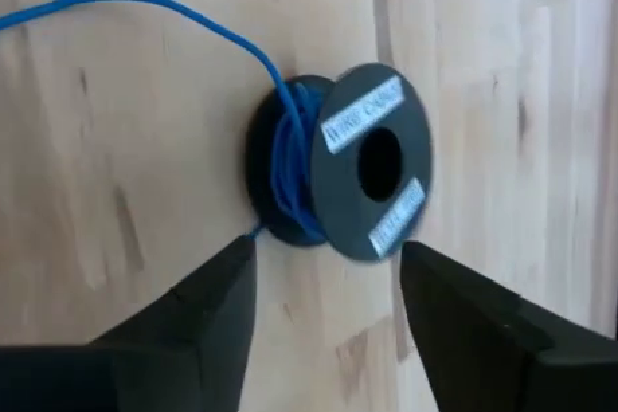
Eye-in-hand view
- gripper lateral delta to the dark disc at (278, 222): 1.5 centimetres to the left
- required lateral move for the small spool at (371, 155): Right
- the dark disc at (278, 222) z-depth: 16.0 centimetres
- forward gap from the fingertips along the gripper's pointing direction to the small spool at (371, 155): 5.1 centimetres
